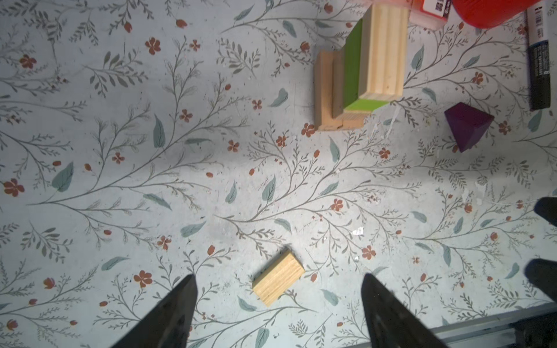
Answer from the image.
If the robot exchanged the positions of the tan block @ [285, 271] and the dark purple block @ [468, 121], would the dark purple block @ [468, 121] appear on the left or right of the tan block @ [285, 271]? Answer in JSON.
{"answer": "left"}

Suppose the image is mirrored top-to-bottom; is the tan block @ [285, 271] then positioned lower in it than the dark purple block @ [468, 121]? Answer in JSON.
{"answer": "no"}

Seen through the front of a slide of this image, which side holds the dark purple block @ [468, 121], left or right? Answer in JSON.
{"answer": "right"}

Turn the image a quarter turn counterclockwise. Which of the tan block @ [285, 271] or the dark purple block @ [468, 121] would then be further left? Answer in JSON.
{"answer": "the dark purple block"}

